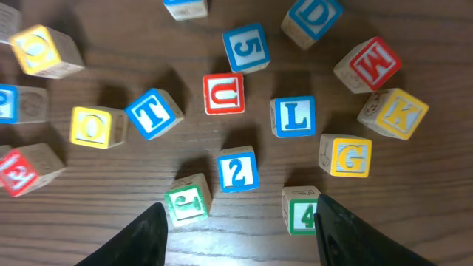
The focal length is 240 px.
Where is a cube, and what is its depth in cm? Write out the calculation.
Pixel: (45, 48)
Endpoints: (35, 26), (57, 78)
Apparent span = sqrt((57 - 35)^2 + (78 - 26)^2) = 56 px
True span: about 4.3 cm
Depth = focal length * true span / apparent span = 240 * 4.3 / 56 = 18.4 cm
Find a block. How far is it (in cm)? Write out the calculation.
Pixel: (247, 49)
Endpoints: (227, 55), (266, 44)
Apparent span = sqrt((266 - 227)^2 + (55 - 44)^2) = 41 px
True span: about 3.0 cm
Depth = focal length * true span / apparent span = 240 * 3.0 / 41 = 17.6 cm
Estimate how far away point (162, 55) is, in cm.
21.1
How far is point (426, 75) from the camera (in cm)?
21.0
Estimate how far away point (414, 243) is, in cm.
22.5
